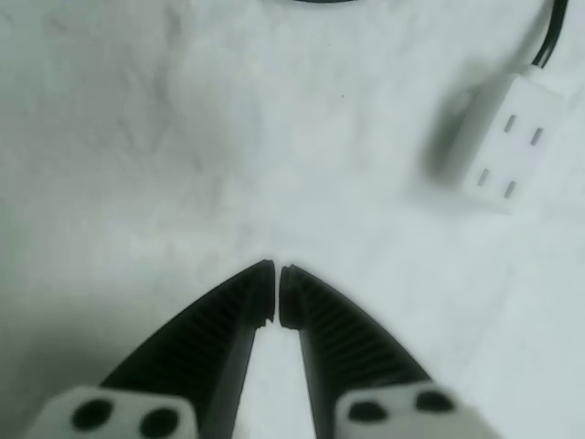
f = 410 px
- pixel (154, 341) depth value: 9.6 centimeters.
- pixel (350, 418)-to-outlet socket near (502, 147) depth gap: 8.4 centimeters.
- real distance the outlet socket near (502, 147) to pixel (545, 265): 6.7 centimeters.
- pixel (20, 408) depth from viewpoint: 18.3 centimeters.
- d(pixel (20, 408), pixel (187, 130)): 14.5 centimeters.
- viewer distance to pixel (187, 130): 16.9 centimeters.
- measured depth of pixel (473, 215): 18.2 centimeters.
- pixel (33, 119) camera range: 16.4 centimeters.
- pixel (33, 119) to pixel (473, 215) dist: 18.7 centimeters.
